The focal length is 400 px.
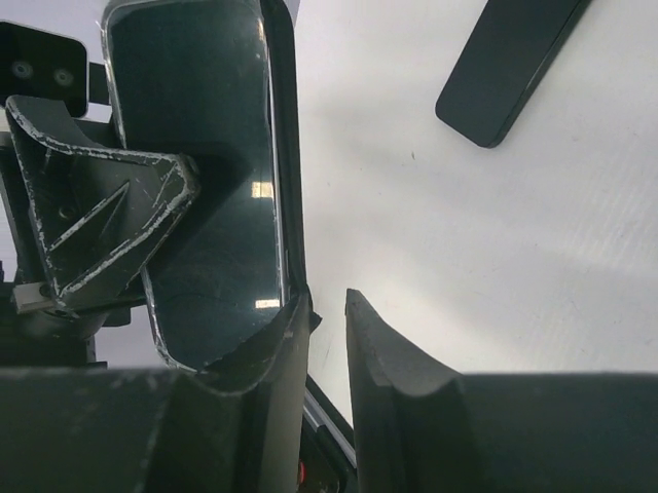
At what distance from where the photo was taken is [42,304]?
0.158 m

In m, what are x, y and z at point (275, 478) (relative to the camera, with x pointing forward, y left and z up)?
(0.068, 0.009, -0.039)

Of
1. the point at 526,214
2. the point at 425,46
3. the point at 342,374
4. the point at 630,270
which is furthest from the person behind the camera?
the point at 342,374

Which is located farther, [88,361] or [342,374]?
[342,374]

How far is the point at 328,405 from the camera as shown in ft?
1.446

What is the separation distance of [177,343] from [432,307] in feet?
0.701

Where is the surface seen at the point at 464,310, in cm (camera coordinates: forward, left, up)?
(29.9, -10.0, -4.4)

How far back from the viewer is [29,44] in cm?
20.1

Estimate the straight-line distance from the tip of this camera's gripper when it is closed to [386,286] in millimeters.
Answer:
229

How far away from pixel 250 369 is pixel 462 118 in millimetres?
279

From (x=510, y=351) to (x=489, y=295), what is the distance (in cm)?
4.0

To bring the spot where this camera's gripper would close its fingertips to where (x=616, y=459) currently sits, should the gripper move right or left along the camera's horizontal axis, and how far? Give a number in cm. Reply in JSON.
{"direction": "right", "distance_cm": 2.3}

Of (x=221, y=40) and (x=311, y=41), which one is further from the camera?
(x=311, y=41)

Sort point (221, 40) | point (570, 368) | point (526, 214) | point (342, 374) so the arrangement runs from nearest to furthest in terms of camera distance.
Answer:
point (221, 40) → point (570, 368) → point (526, 214) → point (342, 374)

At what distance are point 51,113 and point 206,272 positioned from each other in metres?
0.109

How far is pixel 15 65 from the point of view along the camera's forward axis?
199 millimetres

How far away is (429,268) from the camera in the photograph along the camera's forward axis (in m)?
0.329

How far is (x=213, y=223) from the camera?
14.4 centimetres

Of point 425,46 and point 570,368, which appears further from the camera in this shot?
point 425,46

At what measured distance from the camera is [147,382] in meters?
0.034

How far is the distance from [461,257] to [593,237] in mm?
92

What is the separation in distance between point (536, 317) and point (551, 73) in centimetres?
15.5

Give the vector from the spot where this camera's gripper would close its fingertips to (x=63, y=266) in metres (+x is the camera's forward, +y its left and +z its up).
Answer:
(0.005, 0.103, 0.012)

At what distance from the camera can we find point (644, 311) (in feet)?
0.678

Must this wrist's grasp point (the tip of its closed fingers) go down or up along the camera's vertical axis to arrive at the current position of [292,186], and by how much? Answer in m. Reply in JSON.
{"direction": "up", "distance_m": 0.039}

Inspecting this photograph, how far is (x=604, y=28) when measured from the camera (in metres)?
0.227

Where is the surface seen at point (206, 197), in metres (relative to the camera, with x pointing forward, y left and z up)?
(0.141, 0.044, 0.019)
